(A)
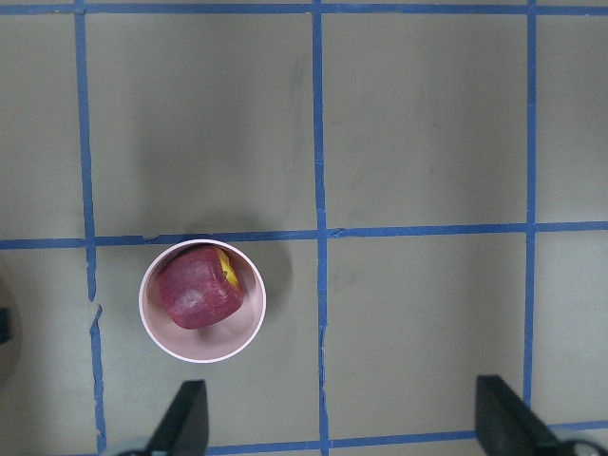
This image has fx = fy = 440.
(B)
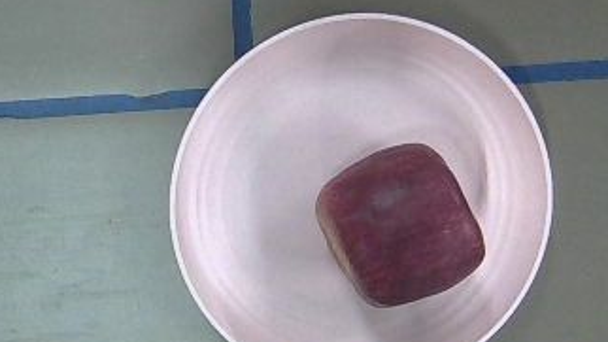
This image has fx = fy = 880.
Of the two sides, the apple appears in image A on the left.
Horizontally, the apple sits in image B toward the right.
